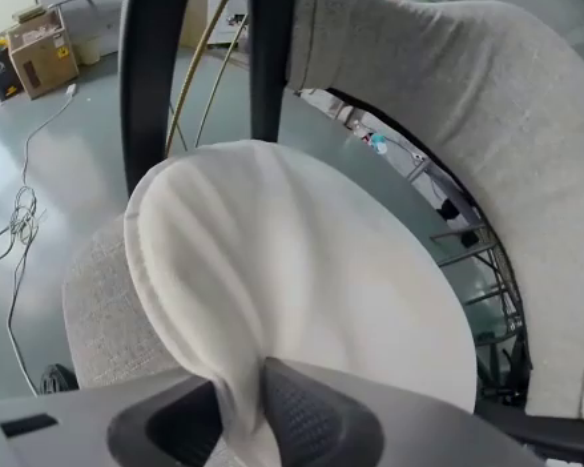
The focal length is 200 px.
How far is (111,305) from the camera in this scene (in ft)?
0.318

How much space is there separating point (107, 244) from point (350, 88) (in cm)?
27.9

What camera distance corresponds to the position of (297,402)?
0.070 metres

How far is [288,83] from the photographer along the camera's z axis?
0.594 feet

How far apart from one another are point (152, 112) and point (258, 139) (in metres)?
0.114

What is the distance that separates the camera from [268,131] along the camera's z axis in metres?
0.206

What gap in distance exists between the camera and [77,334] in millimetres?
78

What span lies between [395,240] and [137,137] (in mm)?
269

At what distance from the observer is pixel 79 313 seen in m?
0.086

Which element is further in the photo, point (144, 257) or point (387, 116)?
point (387, 116)

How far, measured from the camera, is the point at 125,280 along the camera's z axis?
0.357ft

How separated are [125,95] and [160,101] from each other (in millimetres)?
26

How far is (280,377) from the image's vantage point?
83 millimetres

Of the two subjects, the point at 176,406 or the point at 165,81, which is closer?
the point at 176,406

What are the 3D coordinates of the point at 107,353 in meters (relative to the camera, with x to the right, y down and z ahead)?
(-0.116, 0.076, 0.080)

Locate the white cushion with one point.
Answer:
[321,269]

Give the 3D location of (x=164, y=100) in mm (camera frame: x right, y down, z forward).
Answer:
(-88, -104, 118)
